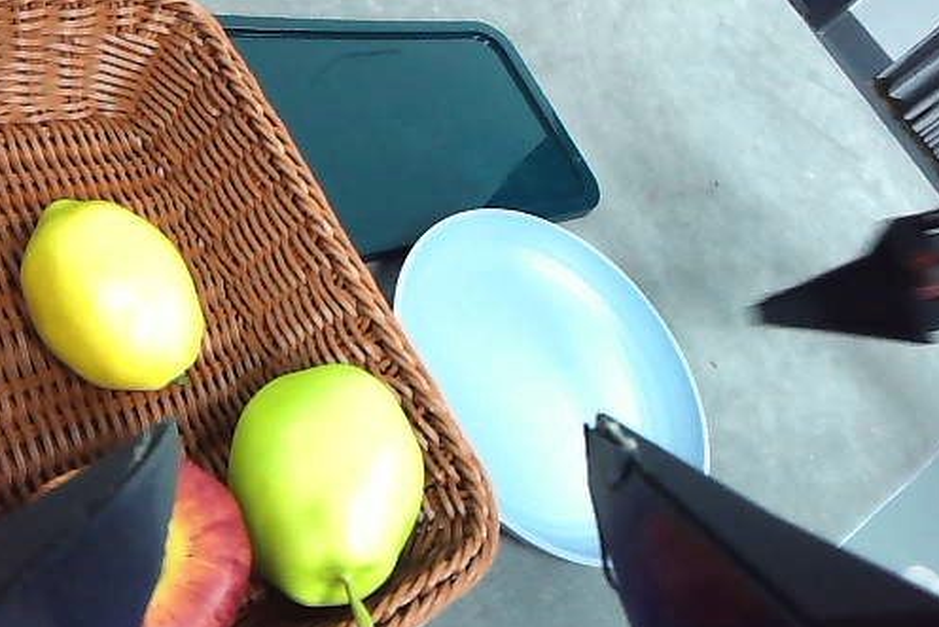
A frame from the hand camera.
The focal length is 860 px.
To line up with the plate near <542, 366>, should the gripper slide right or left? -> right
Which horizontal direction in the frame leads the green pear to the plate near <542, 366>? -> right
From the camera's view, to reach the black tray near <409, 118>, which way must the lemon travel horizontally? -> right
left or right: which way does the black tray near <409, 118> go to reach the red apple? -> left
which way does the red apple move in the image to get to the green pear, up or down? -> up
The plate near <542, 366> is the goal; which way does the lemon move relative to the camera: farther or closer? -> farther
